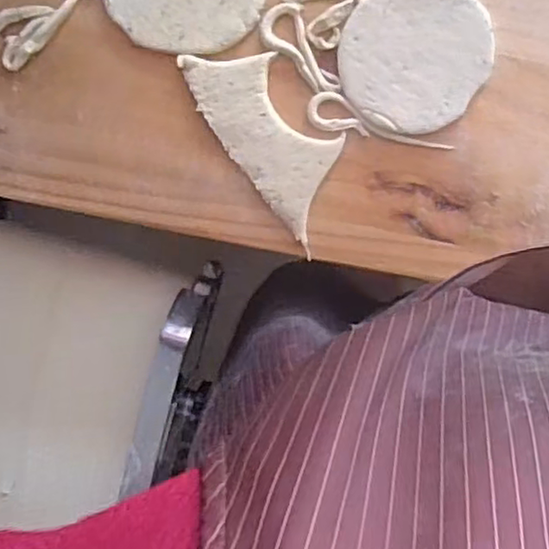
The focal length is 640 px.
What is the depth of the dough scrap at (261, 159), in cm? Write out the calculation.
Edges: (179, 57), (308, 221)
Real size ≈ 15.5 cm
Apparent size = √((308 − 179)² + (221 − 57)²) = 209 px
Depth = focal length × real size / apparent size = 640 × 15.5 / 209 = 47.5 cm
